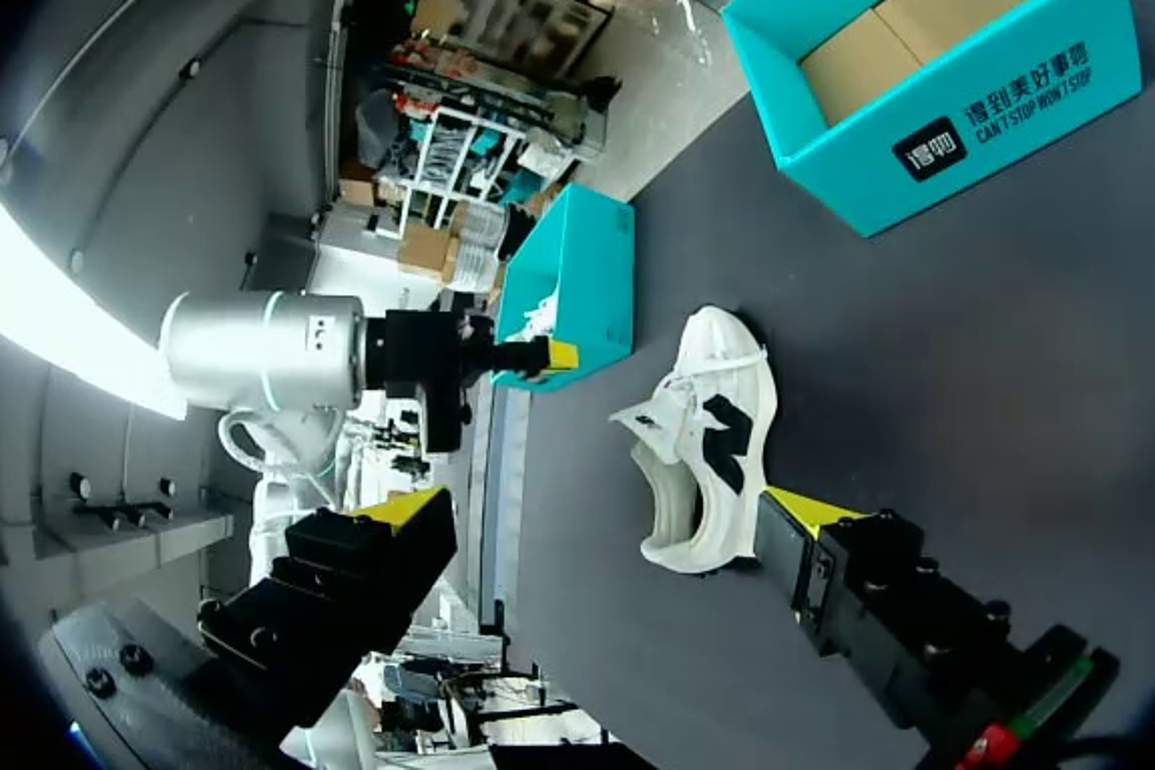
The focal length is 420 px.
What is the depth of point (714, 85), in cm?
205.4
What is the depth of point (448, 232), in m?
2.88
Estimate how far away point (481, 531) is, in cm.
131.7
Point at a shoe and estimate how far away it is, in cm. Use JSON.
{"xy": [700, 441], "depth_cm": 37.8}
